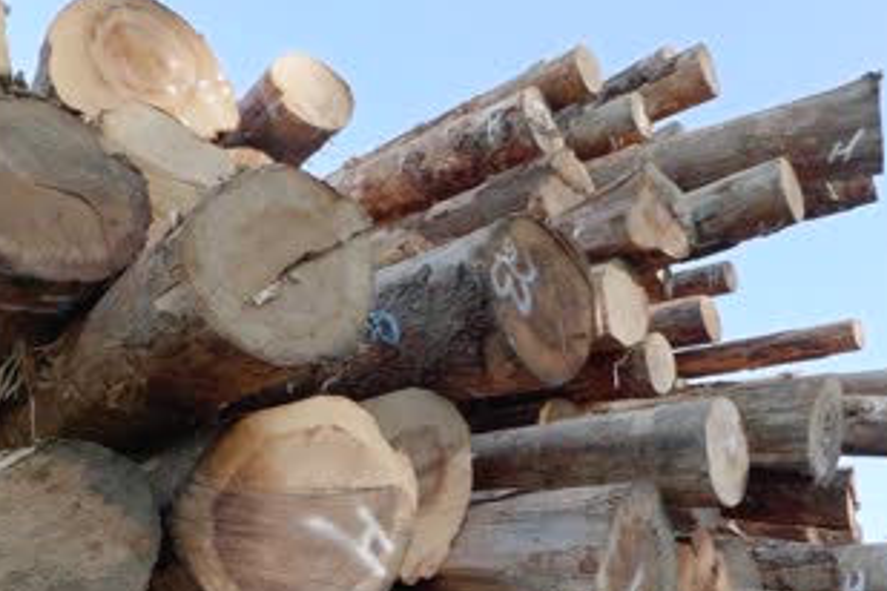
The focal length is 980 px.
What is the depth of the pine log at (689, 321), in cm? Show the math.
Edge pixels: (650, 322), (721, 322)
Physical size ~ 35.5 cm
Size in pixels = 721 - 650 = 71 px
Distance = focal length * physical size / size in pixels = 980 * 35.5 / 71 = 490.0 cm
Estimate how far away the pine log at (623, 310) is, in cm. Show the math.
Edge pixels: (616, 259), (623, 349)
Physical size ~ 30.6 cm
Size in pixels = sqrt((623 - 616)**2 + (349 - 259)**2) = 90 px
Distance = focal length * physical size / size in pixels = 980 * 30.6 / 90 = 333.2 cm
